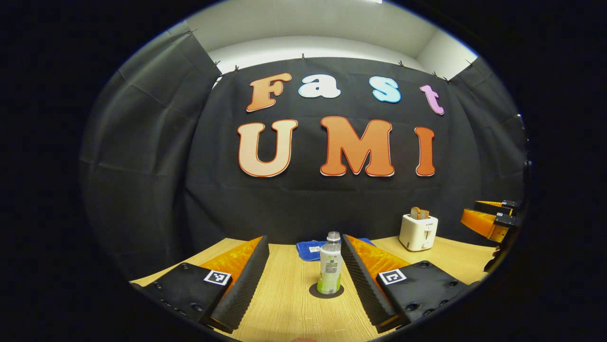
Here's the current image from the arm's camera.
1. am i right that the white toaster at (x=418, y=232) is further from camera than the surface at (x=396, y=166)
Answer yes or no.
no
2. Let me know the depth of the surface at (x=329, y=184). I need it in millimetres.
About 638 mm from the camera.
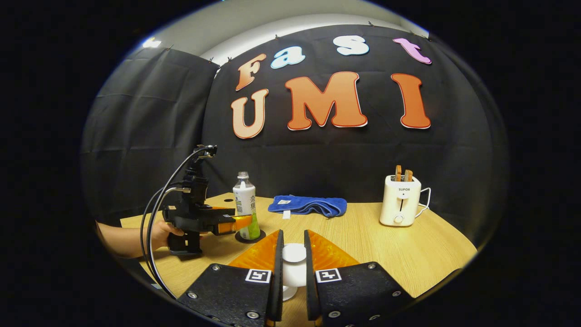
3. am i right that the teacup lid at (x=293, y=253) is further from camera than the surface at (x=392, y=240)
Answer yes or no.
no
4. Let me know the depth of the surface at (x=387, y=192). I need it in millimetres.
About 352 mm from the camera.
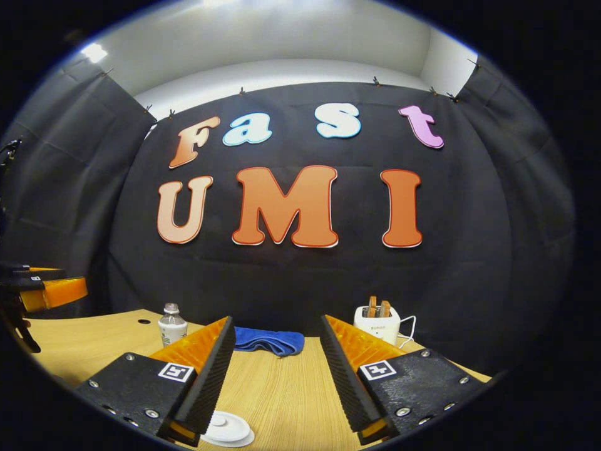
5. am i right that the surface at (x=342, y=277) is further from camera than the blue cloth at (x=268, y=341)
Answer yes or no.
yes
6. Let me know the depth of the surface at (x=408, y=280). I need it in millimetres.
About 544 mm from the camera.
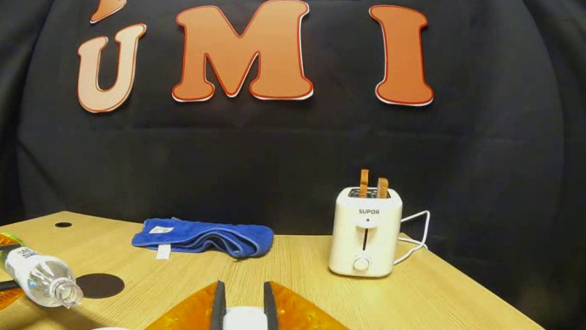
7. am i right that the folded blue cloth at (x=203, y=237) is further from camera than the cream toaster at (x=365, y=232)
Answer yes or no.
yes
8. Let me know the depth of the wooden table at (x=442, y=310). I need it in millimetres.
About 289 mm from the camera.
